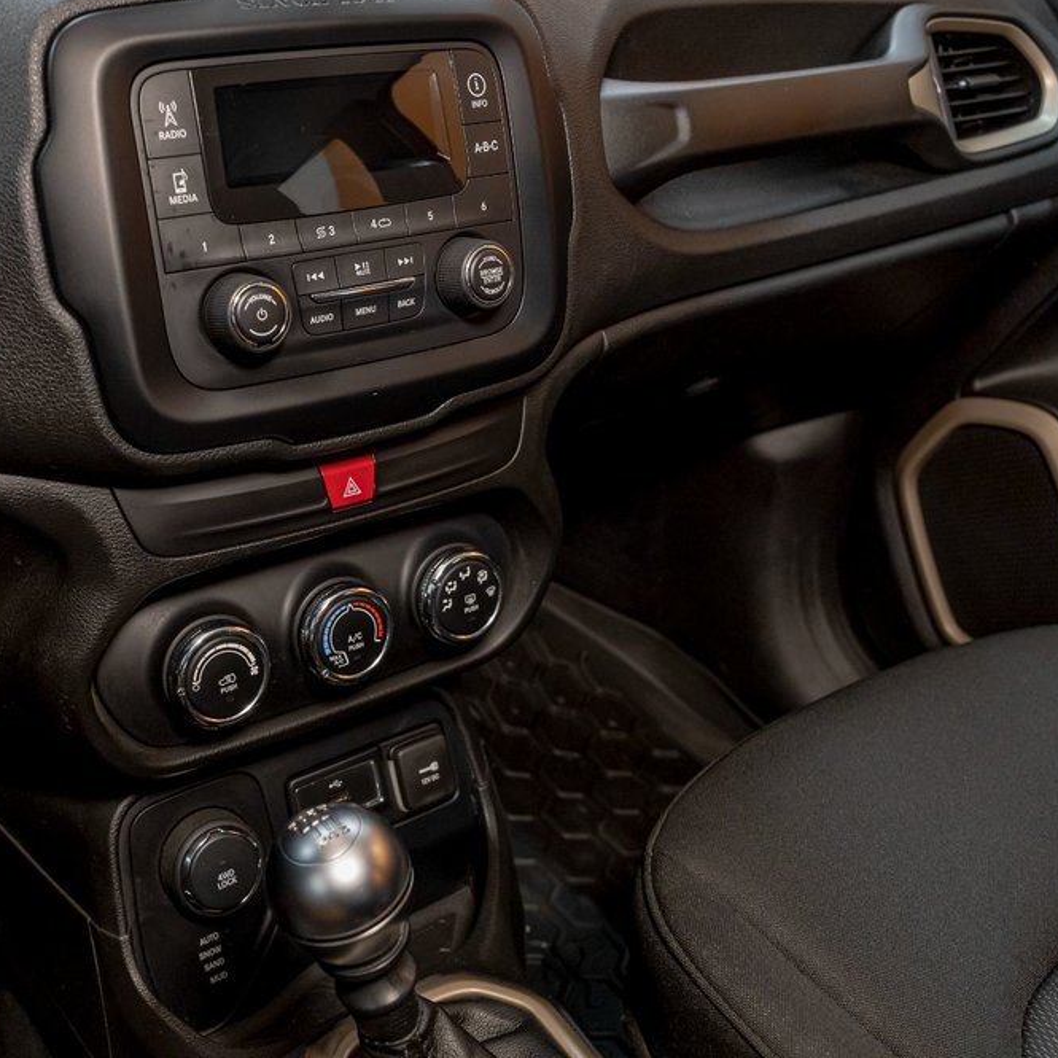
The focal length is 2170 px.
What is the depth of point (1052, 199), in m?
1.31
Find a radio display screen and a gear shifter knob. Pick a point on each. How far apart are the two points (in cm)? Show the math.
Radio display screen: at (338, 139), depth ≈ 94.7 cm
Gear shifter knob: at (341, 885), depth ≈ 88.8 cm
Offset across the image ≈ 31.4 cm
Depth offset = 94.7 − 88.8 = 5.9 cm
Distance = √(offset across the image² + depth offset²) = √(31.4² + 5.9²) = 31.9 cm
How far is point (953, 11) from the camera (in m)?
1.26
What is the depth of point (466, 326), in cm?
98.7
